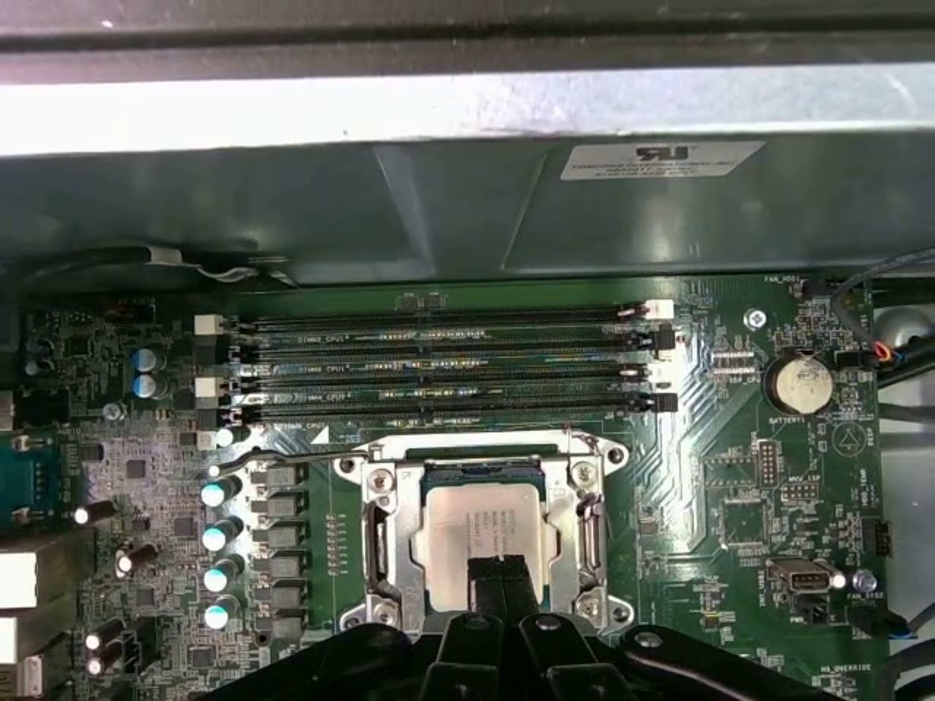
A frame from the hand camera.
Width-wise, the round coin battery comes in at 2.4 centimetres.
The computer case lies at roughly 12.1 centimetres from the camera.
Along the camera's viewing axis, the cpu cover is 19.9 centimetres out.
